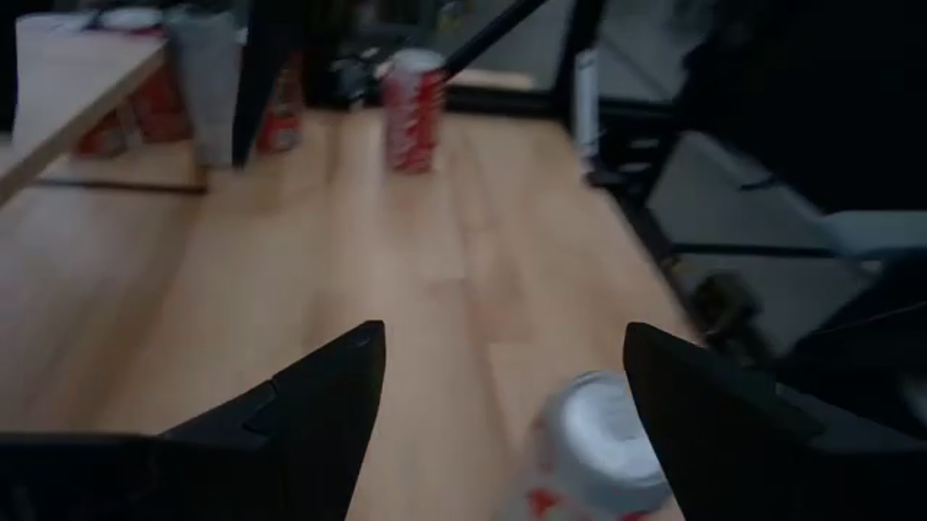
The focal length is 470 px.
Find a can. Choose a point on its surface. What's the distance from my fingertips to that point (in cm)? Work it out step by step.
Where the fingertips would meet: pixel (510, 346), depth: about 11.0 cm
Can: pixel (413, 80), depth: about 48.0 cm
Forward = object depth - fingertip depth = 48.0 - 11.0 = 37.0 cm
Right of the fingertips: about -6.4 cm
Down from the fingertips: about -20.8 cm
Total distance = sqrt(forward^2 + right^2 + down^2) = sqrt(37.0^2 + (-6.4)^2 + (-20.8)^2) = 42.9 cm
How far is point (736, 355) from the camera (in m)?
0.391
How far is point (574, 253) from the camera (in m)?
0.482
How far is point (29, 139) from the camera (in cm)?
25.0
